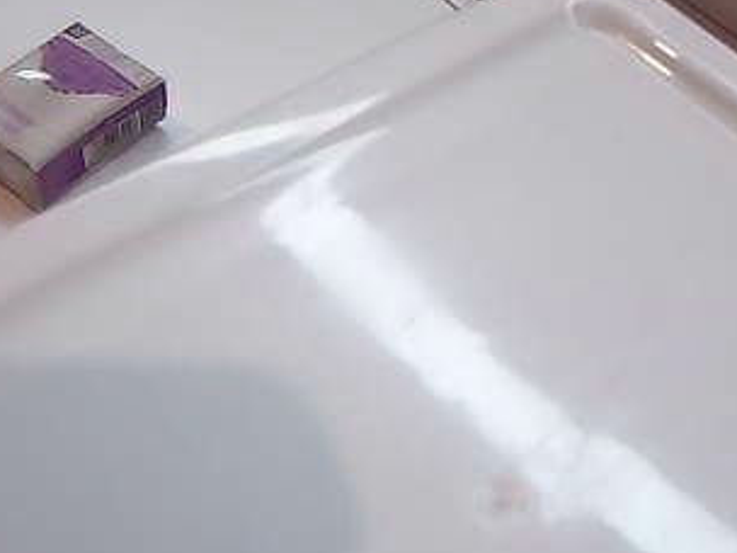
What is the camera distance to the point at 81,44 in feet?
1.610

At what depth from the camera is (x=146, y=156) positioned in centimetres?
49.4

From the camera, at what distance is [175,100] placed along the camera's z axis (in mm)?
519

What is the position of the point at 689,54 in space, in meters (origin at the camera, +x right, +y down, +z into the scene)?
(0.050, -0.034, 0.173)

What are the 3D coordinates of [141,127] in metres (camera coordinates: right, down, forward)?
(-0.099, -0.065, 0.491)

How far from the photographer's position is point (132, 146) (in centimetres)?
49.6

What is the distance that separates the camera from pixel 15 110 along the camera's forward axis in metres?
0.466

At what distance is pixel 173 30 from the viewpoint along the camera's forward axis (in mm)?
549

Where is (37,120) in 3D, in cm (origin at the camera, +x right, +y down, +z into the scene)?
(-13.5, -6.3, 46.4)

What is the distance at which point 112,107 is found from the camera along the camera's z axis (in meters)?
0.472

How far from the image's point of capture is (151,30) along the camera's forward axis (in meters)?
0.548

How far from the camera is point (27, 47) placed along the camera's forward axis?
53.5 cm
